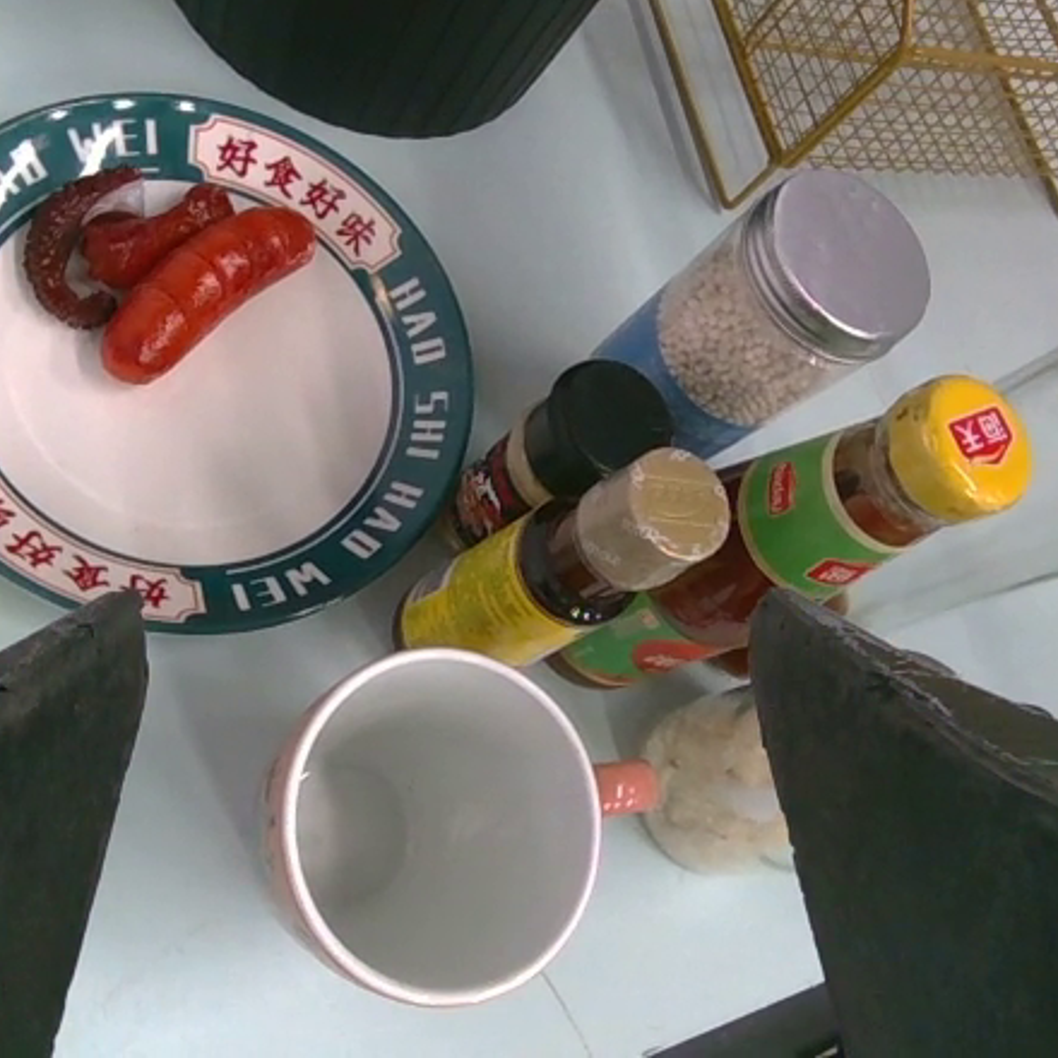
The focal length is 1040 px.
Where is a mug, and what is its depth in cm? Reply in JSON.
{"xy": [438, 794], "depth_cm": 31.1}
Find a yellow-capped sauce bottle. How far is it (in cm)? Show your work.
Pixel: (551, 575)
Edges: (532, 514), (596, 627)
Apparent span = sqrt((596 - 532)^2 + (627 - 514)^2) = 130 px
True span: about 3.5 cm
Depth = focal length * true span / apparent span = 1040 * 3.5 / 130 = 28.0 cm
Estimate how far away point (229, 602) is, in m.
0.329
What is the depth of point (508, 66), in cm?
41.5
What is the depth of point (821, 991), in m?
0.381
